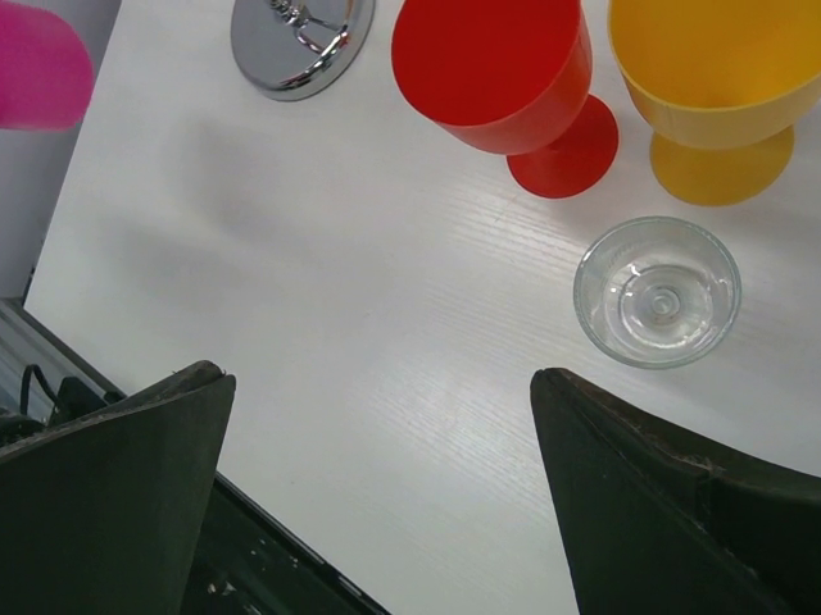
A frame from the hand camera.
If I push the yellow goblet @ [731, 63] from its left side, will it move away from the centre or toward the centre of the photo? Return JSON.
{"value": "away from the centre"}
Seen from the camera, does reaching the red cup @ [550, 122] from its left put the hand between the yellow goblet @ [731, 63] and the red cup @ [550, 122]? Return JSON.
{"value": "no"}
Counting everything to the gripper's right as seen by the camera, is the red cup @ [550, 122] one of the things counted? Return JSON.
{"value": "yes"}
